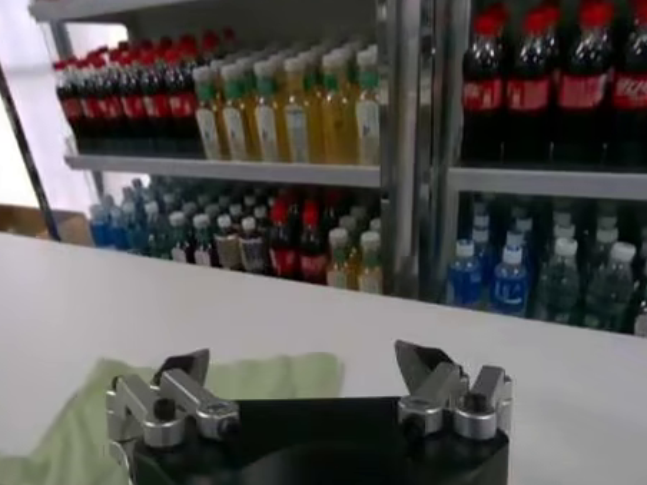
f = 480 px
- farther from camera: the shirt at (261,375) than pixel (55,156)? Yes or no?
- No
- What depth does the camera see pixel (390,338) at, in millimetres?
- Around 336 mm
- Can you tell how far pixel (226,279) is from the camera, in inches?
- Around 16.8 in
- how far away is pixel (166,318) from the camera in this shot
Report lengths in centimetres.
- Around 38.1 cm
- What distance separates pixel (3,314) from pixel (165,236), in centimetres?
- Around 79.4 cm
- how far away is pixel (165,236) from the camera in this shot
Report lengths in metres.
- Around 1.193 m
